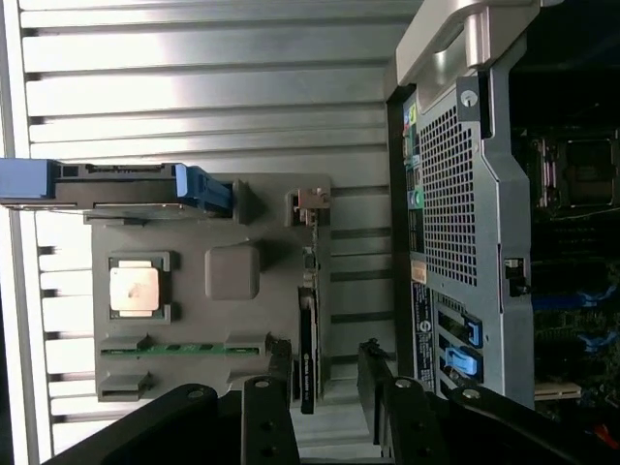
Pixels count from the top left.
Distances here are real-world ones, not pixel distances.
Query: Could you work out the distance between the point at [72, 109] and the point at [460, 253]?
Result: Approx. 35.8 centimetres
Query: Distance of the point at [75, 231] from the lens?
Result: Approx. 35.2 centimetres
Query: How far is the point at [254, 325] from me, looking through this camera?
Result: Approx. 35.4 centimetres
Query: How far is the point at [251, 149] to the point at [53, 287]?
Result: Approx. 22.6 centimetres
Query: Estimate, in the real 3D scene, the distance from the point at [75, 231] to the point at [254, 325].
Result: Approx. 18.9 centimetres
